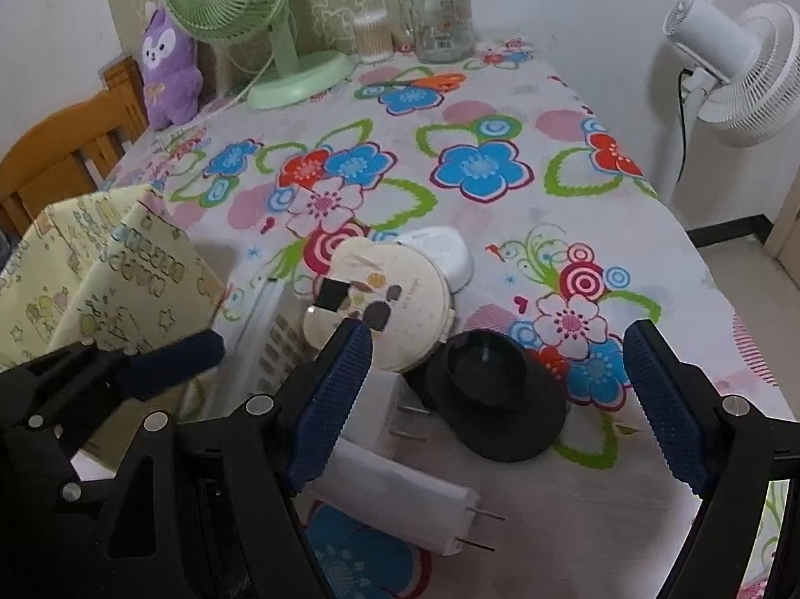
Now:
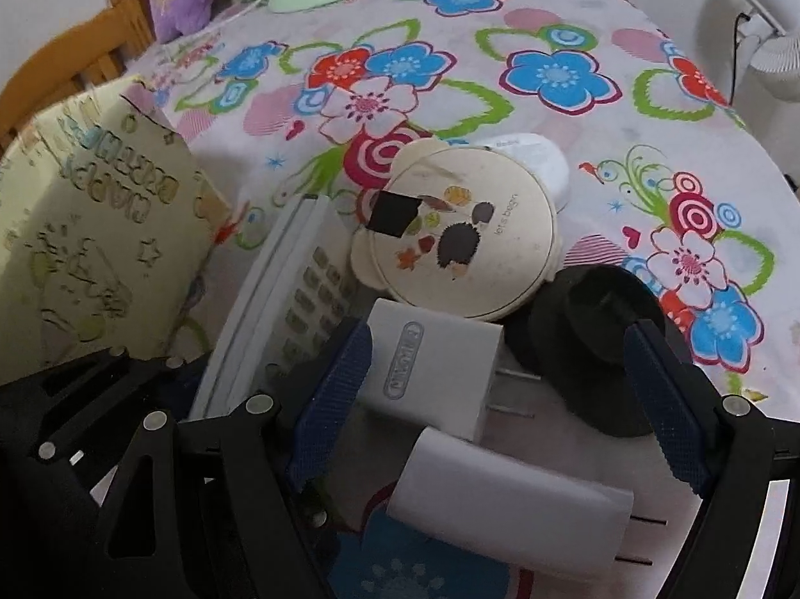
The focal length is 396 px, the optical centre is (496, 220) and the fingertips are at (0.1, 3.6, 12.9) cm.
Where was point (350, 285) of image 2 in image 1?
[304, 343]
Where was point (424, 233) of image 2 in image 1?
[352, 309]
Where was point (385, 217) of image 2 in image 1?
[325, 297]
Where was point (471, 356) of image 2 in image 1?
[376, 395]
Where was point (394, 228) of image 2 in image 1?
[332, 305]
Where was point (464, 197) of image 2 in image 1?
[381, 281]
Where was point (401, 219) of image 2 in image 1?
[337, 298]
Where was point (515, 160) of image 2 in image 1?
[420, 251]
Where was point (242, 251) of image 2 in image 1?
[228, 322]
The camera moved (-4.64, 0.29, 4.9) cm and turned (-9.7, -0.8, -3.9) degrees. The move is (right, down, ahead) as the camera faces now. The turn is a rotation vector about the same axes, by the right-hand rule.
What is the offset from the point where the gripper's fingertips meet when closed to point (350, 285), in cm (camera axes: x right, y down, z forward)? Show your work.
Match in image 1: (304, 343)
Lens distortion: too large to triangulate
Estimated depth ≈ 15.1 cm
Right of the camera ≈ -5.9 cm
Down from the camera ≈ 2.6 cm
From the fingertips = (right, down, depth) - fingertips = (-5.9, 2.6, 15.1) - (0.1, 3.6, 12.9) = (-6.0, -1.0, 2.2) cm
Is that point where the fingertips would close? no
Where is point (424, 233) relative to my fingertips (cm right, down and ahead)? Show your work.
Match in image 1: (352, 309)
Lens distortion: too large to triangulate
Estimated depth ≈ 15.0 cm
Right of the camera = (x - centre x) · depth / focal length = (424 - 496) · 15.0 / 396 = -2.7 cm
Down from the camera = (y - centre y) · depth / focal length = (233 - 220) · 15.0 / 396 = 0.5 cm
From the fingertips = (right, down, depth) - fingertips = (-2.7, 0.5, 15.0) - (0.1, 3.6, 12.9) = (-2.8, -3.1, 2.1) cm
Is that point where the fingertips would close? no
